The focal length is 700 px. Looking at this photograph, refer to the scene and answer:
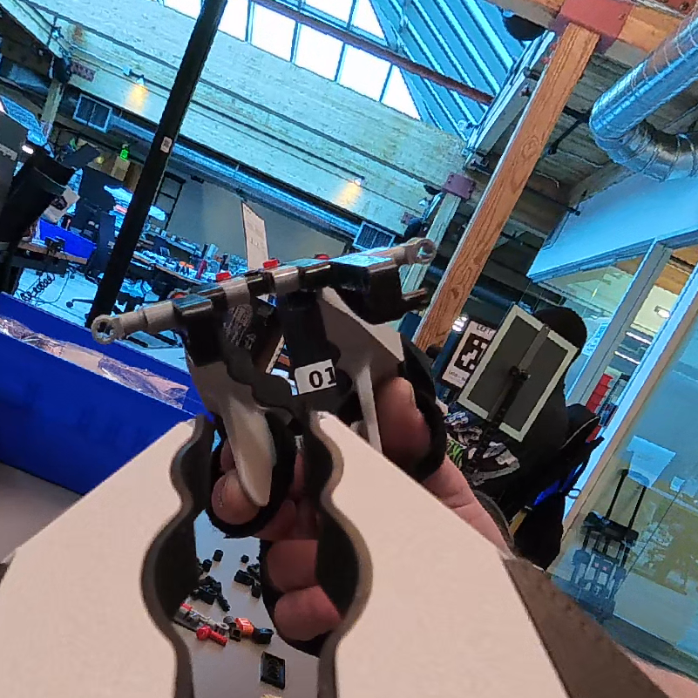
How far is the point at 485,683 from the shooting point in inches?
2.86

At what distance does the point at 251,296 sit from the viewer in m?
0.22

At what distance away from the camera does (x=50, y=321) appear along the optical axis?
0.72 metres

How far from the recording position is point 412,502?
0.10 m

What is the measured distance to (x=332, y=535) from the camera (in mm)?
100
